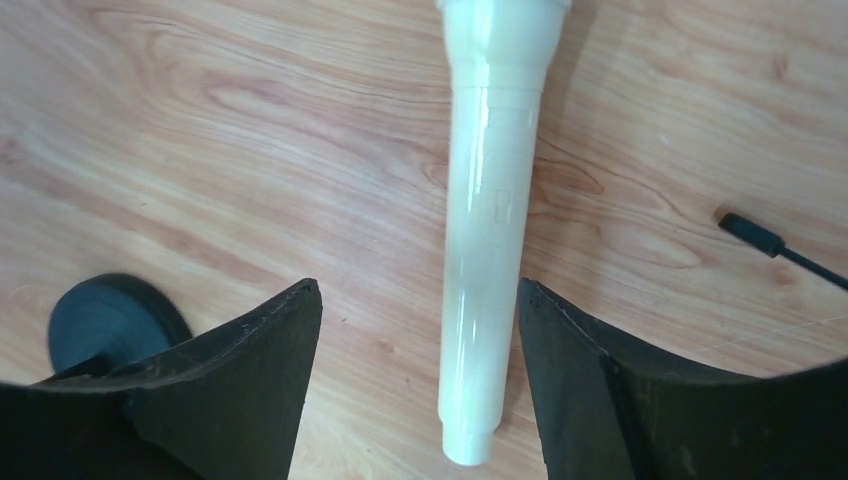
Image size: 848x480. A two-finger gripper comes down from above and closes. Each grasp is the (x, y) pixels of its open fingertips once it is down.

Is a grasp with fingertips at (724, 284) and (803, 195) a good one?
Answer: Yes

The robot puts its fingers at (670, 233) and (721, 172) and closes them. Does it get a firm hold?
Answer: No

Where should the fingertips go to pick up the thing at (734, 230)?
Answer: [[733, 269], [785, 208]]

